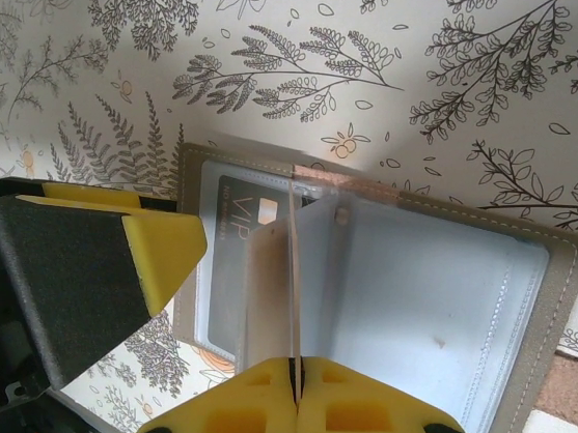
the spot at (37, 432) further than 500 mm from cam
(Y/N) N.
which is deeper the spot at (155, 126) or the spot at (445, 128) spot at (155, 126)
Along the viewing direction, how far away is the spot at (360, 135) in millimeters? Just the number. 149
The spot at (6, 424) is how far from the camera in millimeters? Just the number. 344
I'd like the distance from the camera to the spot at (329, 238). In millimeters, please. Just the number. 163
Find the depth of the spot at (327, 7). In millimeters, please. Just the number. 147
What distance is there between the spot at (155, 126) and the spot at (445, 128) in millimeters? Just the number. 143
